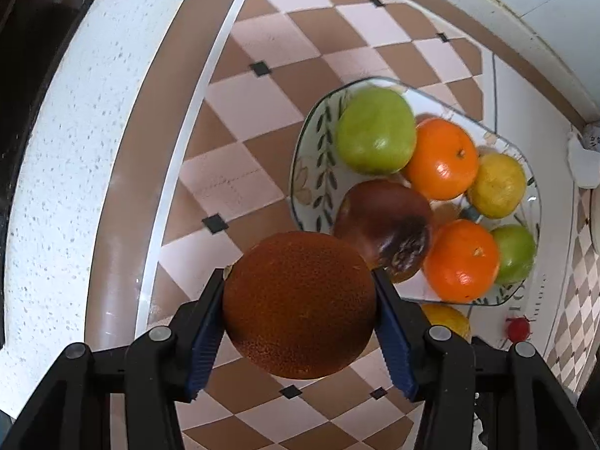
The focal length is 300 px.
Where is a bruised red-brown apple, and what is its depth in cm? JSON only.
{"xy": [382, 218], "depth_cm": 15.8}
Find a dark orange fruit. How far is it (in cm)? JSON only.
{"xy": [299, 304], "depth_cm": 8.4}
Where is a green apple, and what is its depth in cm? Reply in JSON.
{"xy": [376, 130], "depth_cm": 17.3}
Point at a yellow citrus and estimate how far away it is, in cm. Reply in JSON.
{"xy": [497, 186], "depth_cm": 20.0}
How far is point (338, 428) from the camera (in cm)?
20.9
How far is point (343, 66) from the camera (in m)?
0.231
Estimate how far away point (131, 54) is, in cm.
19.0
